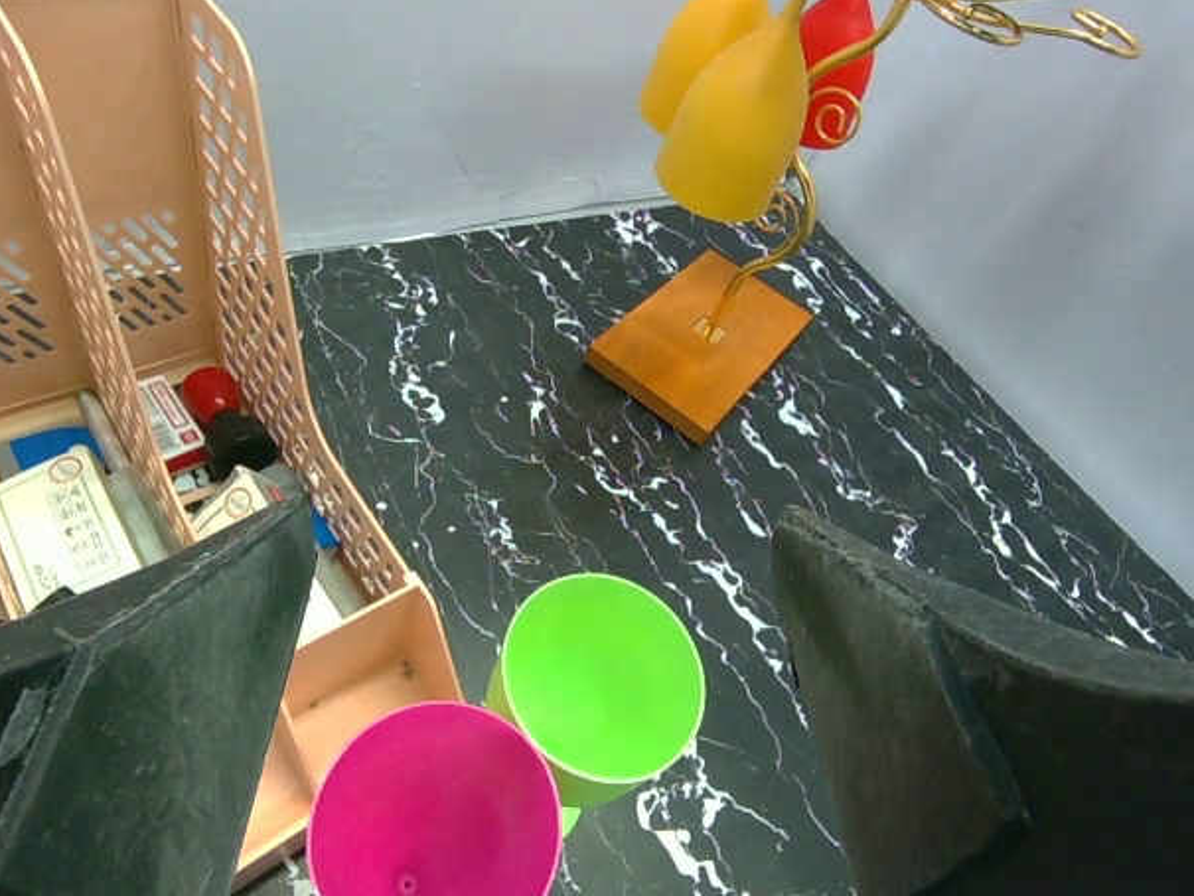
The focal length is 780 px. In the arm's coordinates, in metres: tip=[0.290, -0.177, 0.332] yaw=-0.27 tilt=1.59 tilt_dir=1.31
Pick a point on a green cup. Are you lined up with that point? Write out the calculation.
Green cup: at (602, 677)
Spot straight below the gripper: (399, 835)
Gap right in the image ≈ 0.079 m
Gap up in the image ≈ 0.061 m
Image right, in the arm's axes = (cos(yaw), sin(yaw)) = (cos(-0.27), sin(-0.27)) = (0.964, -0.267)
Image up, in the arm's axes = (-sin(yaw), cos(yaw)) = (0.267, 0.964)
Move = gap right × image right + gap up × image up = 0.079 × (0.964, -0.267) + 0.061 × (0.267, 0.964) = (0.092, 0.038) m
Goal = tip + move = (0.290, -0.177) + (0.092, 0.038) = (0.382, -0.139) m
Distance to move = √(0.092² + 0.038²) = 0.100 m
Lined up (within 0.02 m)? 0.100 ≥ 0.02, so no
